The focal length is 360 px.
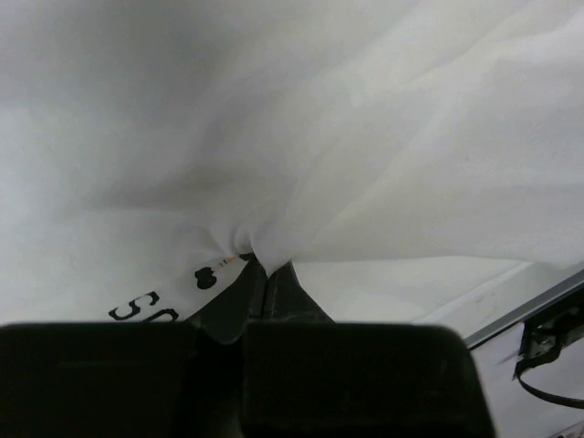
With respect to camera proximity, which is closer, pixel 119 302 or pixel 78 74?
pixel 78 74

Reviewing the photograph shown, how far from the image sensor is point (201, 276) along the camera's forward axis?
0.164 m

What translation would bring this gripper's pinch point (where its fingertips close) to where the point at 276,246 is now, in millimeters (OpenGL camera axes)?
(2, 6, -15)

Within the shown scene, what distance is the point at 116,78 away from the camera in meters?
0.110

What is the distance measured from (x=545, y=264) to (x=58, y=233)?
313mm

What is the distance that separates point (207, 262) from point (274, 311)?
8.0cm

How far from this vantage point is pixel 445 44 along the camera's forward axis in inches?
5.62

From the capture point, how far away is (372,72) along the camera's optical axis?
0.458 feet

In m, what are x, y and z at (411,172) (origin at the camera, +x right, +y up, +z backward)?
(0.062, 0.025, -0.175)

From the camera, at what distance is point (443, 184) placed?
0.184m

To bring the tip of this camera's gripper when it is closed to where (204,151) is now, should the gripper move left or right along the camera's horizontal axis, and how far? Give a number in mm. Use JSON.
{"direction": "left", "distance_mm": 25}

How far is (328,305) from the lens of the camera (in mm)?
206

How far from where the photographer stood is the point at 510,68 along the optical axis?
159 mm

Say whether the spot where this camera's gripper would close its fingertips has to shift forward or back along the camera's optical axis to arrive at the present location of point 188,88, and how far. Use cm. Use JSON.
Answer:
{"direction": "back", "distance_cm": 3.0}

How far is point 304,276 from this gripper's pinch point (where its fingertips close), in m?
0.042

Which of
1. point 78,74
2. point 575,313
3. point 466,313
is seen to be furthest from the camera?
point 575,313

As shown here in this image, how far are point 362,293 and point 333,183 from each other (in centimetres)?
8.1

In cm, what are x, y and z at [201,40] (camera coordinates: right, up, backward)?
(-2.6, 5.7, -11.2)

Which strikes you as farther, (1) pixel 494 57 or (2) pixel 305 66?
(1) pixel 494 57

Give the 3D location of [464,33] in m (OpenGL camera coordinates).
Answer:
(0.072, 0.076, -0.142)

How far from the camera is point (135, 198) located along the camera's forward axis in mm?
134

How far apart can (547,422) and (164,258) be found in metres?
0.683

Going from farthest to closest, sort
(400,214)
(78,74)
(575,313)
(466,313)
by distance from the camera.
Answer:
(575,313), (466,313), (400,214), (78,74)

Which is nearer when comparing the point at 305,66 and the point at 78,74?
the point at 78,74

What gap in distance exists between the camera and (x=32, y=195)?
0.394ft

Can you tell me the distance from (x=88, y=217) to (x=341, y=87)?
107 millimetres

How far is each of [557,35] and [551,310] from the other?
0.253 m
